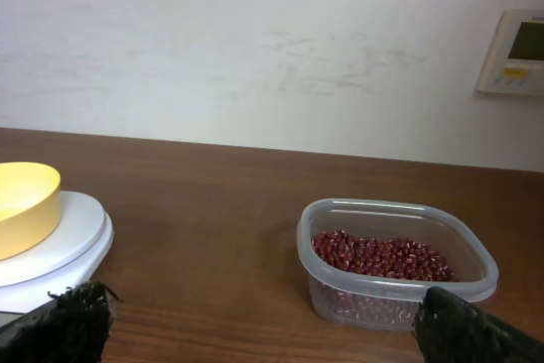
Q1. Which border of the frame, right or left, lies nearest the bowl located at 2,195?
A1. left

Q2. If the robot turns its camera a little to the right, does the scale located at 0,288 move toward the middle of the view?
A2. no

